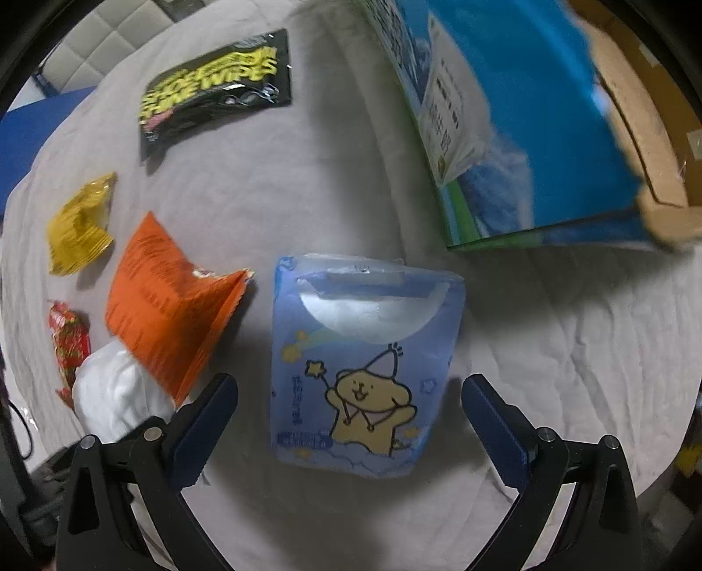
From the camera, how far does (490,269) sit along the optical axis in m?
0.122

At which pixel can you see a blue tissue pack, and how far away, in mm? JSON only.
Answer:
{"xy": [363, 364], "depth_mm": 102}

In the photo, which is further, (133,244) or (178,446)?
(133,244)

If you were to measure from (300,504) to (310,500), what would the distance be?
0.034 feet

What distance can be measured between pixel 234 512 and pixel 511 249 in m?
0.273

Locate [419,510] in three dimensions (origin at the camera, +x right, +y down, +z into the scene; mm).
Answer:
(49, 146, 140)

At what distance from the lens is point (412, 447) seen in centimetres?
10.6

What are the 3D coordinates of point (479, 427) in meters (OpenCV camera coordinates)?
(0.054, 0.053, 0.093)

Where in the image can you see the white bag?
(114, 395)

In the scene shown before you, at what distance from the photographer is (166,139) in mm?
129

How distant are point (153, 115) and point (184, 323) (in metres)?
0.147

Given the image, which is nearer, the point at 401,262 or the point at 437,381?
the point at 437,381

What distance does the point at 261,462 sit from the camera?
149 mm

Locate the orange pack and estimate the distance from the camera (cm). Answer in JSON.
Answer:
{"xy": [171, 303], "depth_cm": 11.2}

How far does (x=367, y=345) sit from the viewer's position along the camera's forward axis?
3.97 inches

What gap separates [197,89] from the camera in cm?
11.6

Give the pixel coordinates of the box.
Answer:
(526, 131)

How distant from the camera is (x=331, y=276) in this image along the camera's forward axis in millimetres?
100

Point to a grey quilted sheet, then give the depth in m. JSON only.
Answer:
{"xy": [548, 351], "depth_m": 0.122}

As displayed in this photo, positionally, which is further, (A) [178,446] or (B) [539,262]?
(B) [539,262]

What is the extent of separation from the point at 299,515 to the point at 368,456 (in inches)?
4.31

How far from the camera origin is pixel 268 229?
0.436 ft
